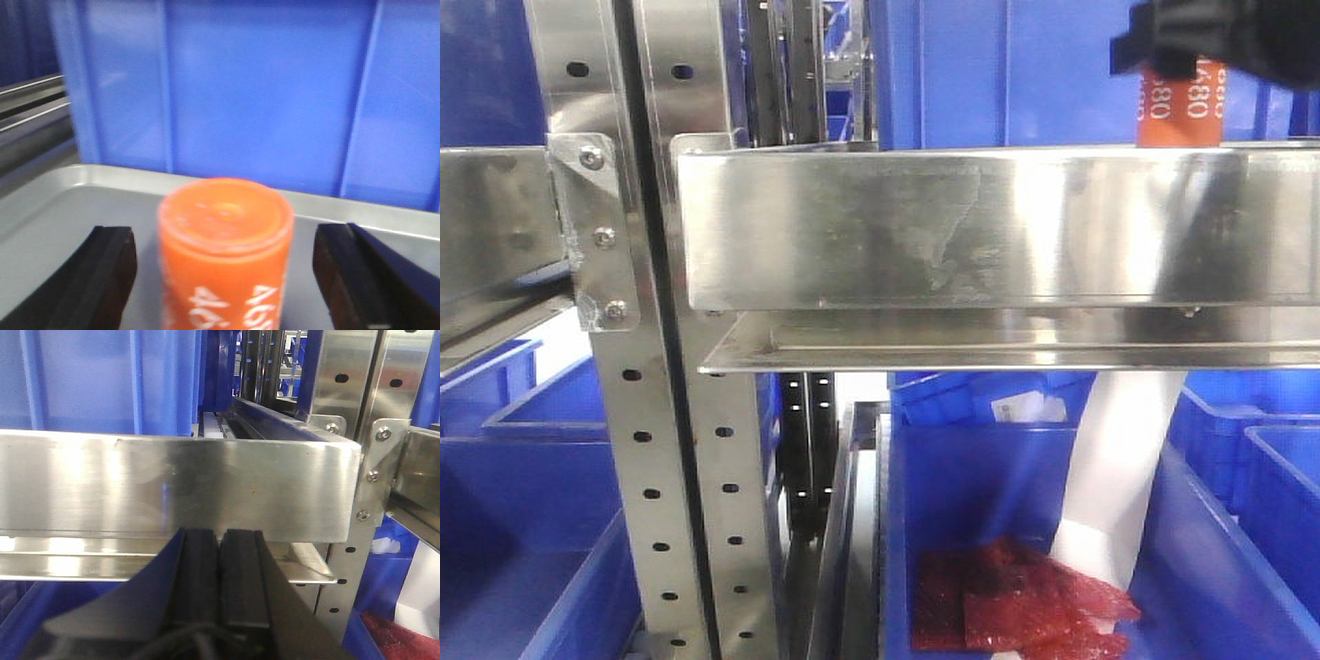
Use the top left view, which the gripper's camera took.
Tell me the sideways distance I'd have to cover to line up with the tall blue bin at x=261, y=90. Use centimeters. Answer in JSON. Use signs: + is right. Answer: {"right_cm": 3.1}
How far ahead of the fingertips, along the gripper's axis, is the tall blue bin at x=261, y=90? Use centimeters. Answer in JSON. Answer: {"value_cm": 14.0}
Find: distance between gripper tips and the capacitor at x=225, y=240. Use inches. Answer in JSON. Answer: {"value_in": 0.7}
